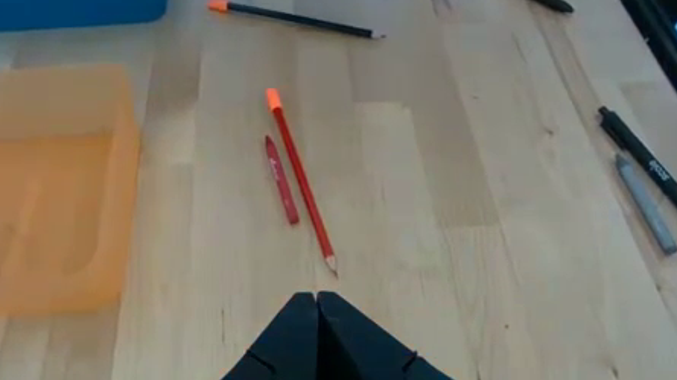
fingertip advance needed to reach the black pen @ <613, 126>	31.7 cm
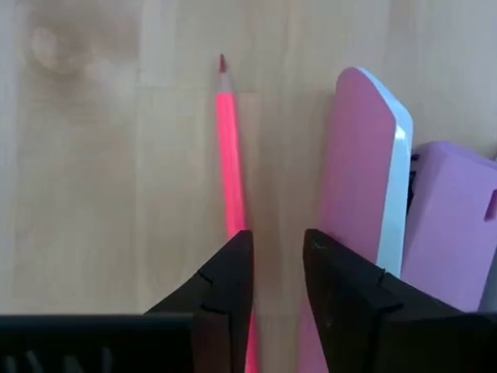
fingertip advance needed to reach the pink pencil @ <227, 115>	3.2 cm
